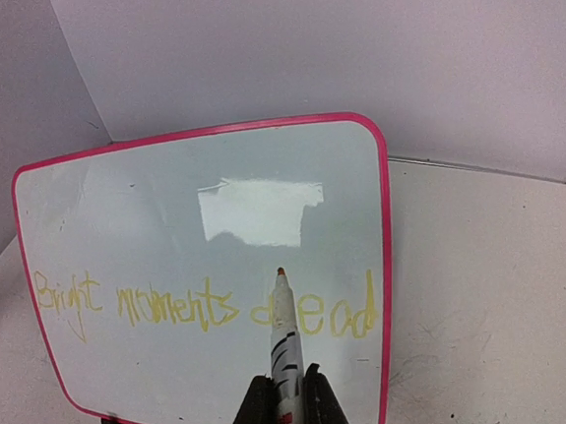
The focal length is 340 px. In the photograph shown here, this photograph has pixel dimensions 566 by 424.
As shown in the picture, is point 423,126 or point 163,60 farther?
point 163,60

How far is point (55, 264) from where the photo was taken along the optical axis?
27.1cm

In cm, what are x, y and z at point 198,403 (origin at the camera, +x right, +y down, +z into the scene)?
(-7.7, 17.3, 26.7)

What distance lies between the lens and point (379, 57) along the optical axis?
1.581ft

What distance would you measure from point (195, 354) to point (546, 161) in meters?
0.610

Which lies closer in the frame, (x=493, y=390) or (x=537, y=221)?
(x=493, y=390)

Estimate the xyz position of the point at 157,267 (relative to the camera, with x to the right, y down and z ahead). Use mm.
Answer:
(-98, 43, 251)

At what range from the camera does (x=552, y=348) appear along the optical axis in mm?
279

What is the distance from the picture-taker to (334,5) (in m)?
0.447

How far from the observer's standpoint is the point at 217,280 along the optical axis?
0.243 meters

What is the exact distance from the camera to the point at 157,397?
272 millimetres

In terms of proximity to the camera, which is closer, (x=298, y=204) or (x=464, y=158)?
(x=298, y=204)

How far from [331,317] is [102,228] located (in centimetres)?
19.7

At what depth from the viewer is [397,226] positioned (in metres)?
0.458

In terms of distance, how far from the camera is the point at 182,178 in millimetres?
240

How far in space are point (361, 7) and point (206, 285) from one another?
1.451ft

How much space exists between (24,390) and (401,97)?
0.753 m

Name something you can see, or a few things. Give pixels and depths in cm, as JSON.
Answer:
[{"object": "whiteboard", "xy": [206, 189], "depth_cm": 23.8}, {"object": "white marker", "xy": [285, 342], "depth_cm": 10.4}]
